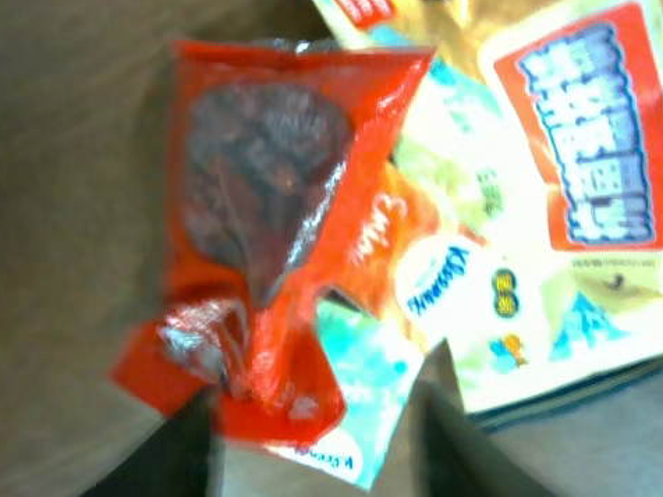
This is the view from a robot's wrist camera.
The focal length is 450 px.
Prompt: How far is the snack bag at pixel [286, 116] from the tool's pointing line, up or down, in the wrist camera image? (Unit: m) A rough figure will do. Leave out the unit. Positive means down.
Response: -0.05

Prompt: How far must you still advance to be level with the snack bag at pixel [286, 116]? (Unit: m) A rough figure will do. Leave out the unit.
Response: 0.07

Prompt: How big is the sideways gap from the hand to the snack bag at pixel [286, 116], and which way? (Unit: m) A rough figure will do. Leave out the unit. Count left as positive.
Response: +0.01

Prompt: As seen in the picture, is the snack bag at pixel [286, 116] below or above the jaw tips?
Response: above

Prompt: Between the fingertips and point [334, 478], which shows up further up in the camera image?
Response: the fingertips

